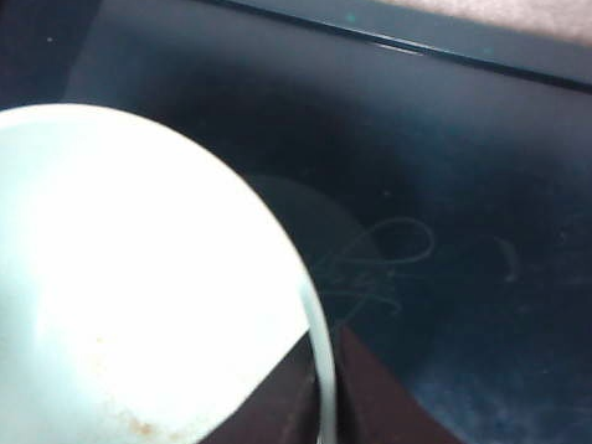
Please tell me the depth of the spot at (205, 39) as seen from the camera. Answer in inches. 6.8 inches
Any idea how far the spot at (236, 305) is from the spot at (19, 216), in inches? 2.3 inches
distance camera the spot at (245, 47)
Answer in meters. 0.170 meters
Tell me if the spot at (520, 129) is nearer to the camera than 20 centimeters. yep
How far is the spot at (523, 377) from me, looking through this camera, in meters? 0.143 meters
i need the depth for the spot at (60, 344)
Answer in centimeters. 16.0 centimeters
